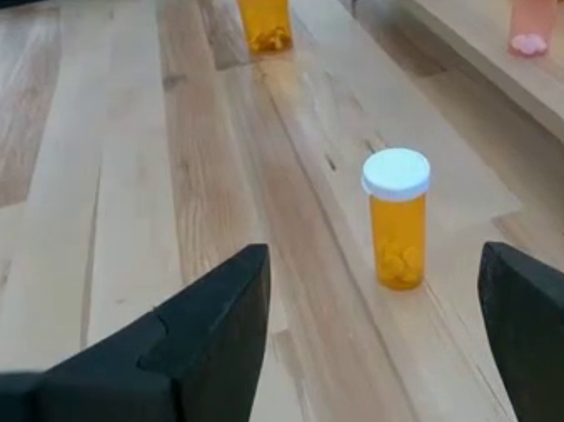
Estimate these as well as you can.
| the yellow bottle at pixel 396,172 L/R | right |
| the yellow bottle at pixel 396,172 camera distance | 215 mm |
